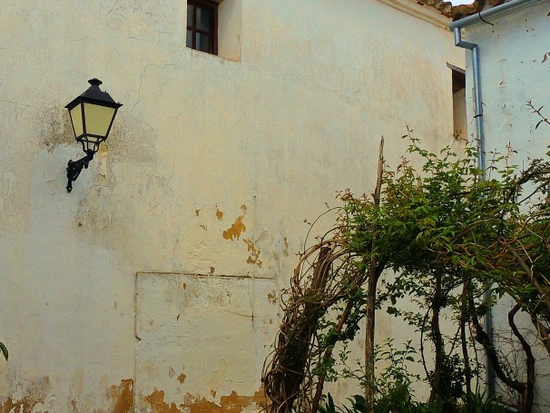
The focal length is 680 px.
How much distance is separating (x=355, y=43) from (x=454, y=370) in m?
4.63

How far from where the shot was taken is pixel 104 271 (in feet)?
19.9

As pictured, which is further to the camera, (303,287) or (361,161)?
(361,161)

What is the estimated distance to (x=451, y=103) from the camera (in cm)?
958

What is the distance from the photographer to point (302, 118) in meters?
7.81

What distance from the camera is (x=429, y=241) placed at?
13.6 ft

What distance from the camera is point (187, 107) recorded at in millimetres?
6797

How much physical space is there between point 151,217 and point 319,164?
234cm

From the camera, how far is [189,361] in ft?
21.1

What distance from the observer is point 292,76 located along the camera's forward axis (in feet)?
25.5

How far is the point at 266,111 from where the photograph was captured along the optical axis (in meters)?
7.46

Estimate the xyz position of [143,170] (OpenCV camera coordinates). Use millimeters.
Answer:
(-1245, -345, 6412)

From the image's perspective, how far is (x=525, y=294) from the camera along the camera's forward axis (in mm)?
3670

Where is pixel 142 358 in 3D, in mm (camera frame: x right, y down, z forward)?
(-1204, 1388, 6178)

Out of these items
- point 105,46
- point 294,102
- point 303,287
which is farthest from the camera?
point 294,102

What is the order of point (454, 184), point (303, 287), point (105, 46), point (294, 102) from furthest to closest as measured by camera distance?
point (294, 102) > point (105, 46) > point (303, 287) > point (454, 184)

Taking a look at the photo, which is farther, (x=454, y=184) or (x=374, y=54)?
(x=374, y=54)

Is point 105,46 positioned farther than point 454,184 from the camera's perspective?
Yes

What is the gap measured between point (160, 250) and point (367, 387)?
8.95 ft

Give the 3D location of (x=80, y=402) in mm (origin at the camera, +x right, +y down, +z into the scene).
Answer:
(-1667, 1677, 5784)

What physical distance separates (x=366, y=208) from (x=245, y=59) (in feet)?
10.8

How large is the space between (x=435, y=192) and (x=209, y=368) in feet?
10.4

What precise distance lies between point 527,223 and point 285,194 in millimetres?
3745
